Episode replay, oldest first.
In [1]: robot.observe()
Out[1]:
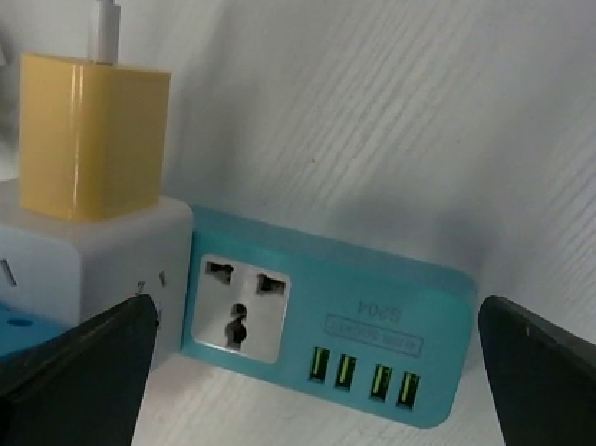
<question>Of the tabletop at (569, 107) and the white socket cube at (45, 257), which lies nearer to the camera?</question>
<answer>the white socket cube</answer>
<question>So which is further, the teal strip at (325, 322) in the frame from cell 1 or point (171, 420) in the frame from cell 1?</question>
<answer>point (171, 420) in the frame from cell 1</answer>
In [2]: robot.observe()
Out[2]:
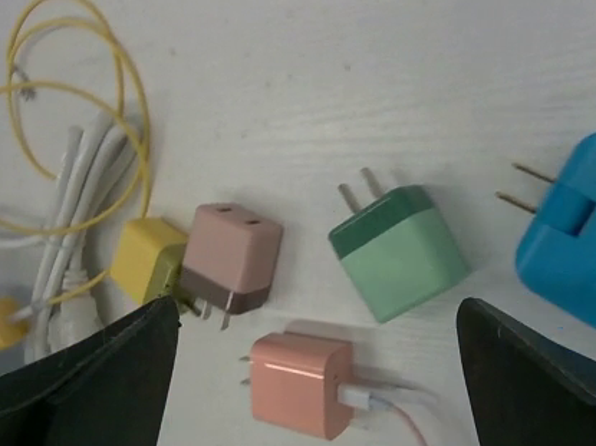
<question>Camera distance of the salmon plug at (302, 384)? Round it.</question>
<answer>25 cm</answer>
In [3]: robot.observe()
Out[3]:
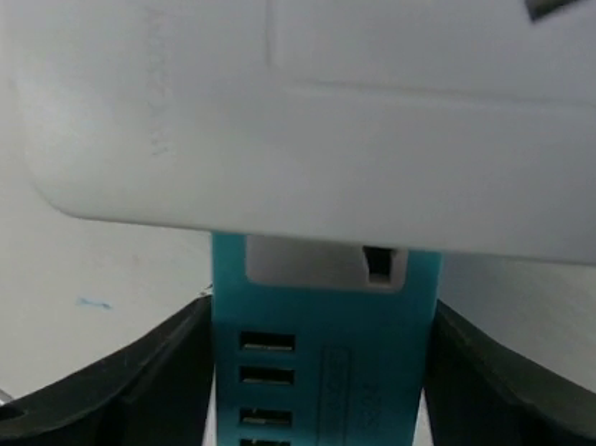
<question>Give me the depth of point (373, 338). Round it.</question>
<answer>12 cm</answer>
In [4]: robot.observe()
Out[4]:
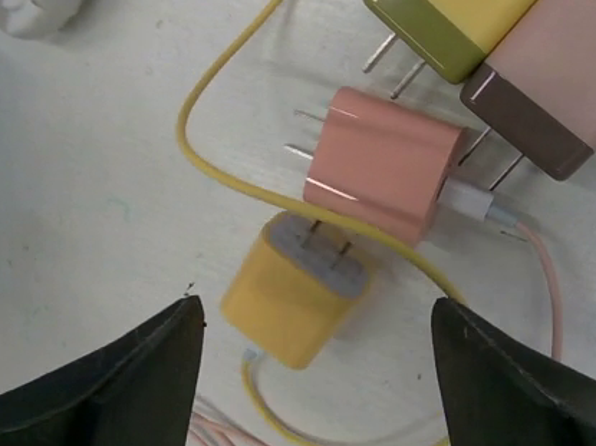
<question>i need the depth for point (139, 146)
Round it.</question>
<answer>25 cm</answer>
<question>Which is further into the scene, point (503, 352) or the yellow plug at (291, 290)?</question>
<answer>the yellow plug at (291, 290)</answer>
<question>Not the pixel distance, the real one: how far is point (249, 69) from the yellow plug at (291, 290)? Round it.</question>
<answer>9 cm</answer>
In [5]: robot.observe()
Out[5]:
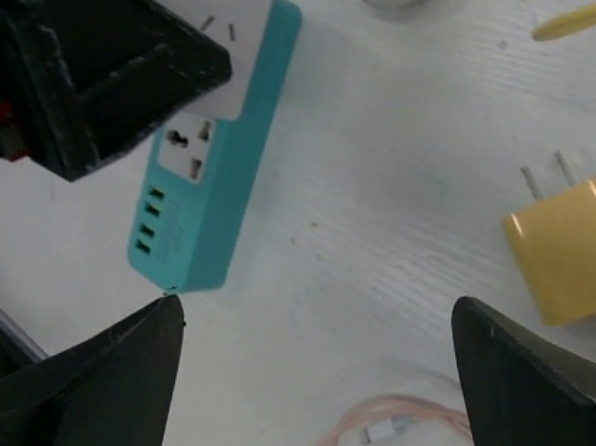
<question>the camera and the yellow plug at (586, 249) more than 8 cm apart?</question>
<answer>yes</answer>
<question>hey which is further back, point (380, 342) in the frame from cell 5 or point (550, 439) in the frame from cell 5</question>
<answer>point (380, 342) in the frame from cell 5</answer>
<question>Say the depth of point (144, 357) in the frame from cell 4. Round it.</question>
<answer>10 cm</answer>
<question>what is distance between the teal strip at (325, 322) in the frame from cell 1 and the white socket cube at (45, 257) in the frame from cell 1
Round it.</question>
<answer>9 cm</answer>
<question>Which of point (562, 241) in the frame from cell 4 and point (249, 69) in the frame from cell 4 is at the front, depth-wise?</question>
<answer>point (562, 241) in the frame from cell 4</answer>
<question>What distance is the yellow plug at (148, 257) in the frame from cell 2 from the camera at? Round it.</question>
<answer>30 cm</answer>
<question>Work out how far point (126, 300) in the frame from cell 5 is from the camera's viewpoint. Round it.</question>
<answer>37 cm</answer>
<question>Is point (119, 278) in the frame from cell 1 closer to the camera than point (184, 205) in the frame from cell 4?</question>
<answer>yes</answer>
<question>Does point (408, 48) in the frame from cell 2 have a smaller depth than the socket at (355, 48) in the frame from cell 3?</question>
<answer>no</answer>
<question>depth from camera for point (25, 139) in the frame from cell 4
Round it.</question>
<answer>27 cm</answer>
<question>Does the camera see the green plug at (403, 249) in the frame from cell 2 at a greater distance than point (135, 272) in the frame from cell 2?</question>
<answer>no</answer>
